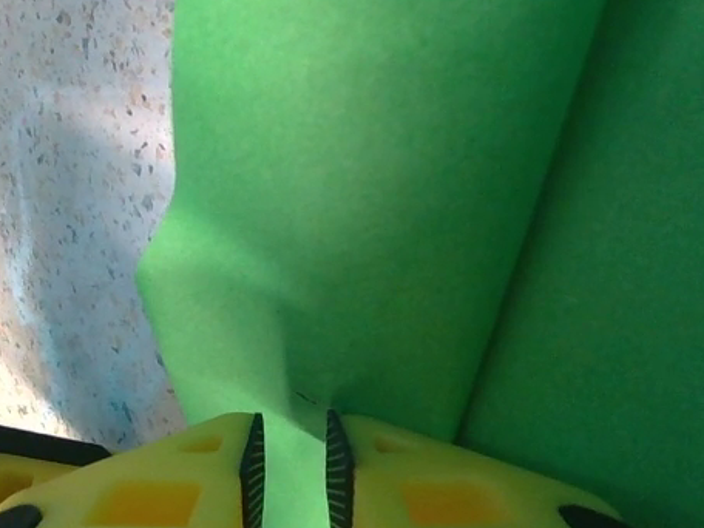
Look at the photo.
Looking at the image, is the paper at (409,119) situated on the gripper's left or right?
=> right
The paper at (409,119) — depth? Answer in centimetres. Roughly is fine.
=> 7
